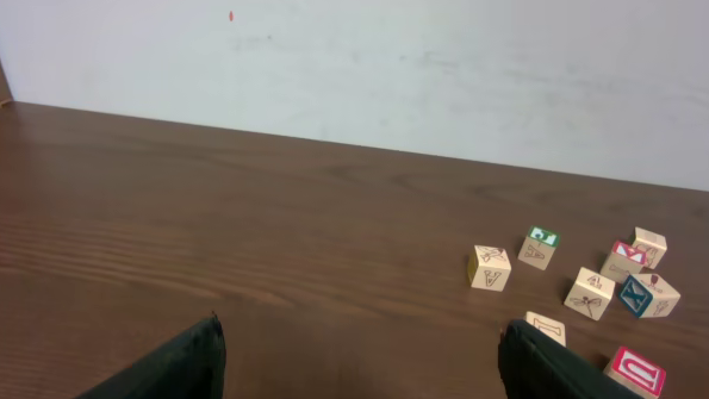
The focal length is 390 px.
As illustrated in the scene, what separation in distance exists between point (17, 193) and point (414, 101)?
0.494 m

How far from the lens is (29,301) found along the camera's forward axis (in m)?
0.294

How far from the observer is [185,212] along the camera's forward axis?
0.414 metres

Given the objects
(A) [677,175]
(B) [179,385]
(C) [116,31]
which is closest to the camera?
(B) [179,385]

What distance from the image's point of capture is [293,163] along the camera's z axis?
0.538m

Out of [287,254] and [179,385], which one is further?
[287,254]

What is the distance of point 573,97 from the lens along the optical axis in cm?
55.7

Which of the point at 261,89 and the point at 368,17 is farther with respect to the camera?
the point at 261,89

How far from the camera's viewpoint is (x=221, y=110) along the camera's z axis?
23.89 inches

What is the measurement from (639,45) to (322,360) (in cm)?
58.0

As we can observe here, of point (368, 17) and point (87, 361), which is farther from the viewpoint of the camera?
point (368, 17)

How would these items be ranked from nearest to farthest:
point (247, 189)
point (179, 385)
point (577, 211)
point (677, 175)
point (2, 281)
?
point (179, 385) < point (2, 281) < point (247, 189) < point (577, 211) < point (677, 175)

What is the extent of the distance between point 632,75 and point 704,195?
24.6 cm

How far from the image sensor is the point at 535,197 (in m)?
0.531

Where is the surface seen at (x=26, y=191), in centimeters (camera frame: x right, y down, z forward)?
(-35.0, -0.9, 41.8)

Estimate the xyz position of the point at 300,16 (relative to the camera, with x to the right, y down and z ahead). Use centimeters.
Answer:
(-7.3, -25.1, 53.1)

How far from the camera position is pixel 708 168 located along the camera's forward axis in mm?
596

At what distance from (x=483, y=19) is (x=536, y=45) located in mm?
85

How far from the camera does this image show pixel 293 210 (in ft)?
1.446

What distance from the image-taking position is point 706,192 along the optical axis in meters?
0.615

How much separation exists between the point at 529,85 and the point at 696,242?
29.5 cm

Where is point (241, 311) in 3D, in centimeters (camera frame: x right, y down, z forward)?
(-9.0, 8.9, 30.8)

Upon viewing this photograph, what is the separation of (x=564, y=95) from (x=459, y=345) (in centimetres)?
43.3
